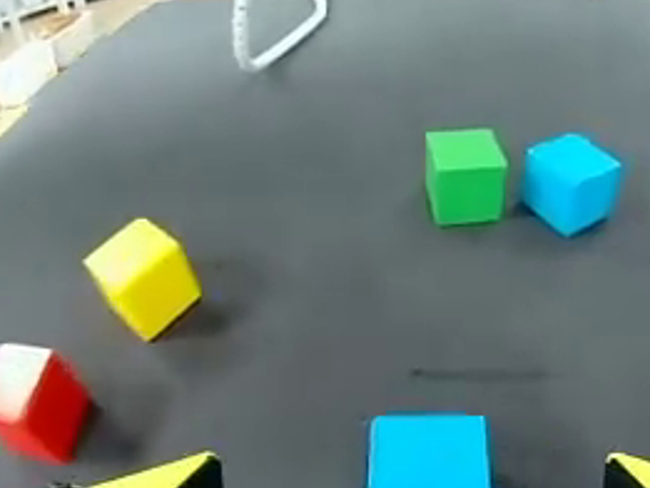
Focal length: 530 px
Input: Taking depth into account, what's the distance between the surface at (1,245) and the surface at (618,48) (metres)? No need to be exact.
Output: Estimated: 0.46 metres.
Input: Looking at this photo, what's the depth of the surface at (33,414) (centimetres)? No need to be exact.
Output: The depth is 15 centimetres.
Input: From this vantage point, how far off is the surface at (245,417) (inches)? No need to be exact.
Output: Estimated at 7 inches.
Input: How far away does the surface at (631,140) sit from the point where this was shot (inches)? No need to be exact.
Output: 10 inches from the camera.
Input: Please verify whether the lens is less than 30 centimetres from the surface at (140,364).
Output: yep
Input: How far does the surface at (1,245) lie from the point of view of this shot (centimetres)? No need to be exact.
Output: 27 centimetres or so.
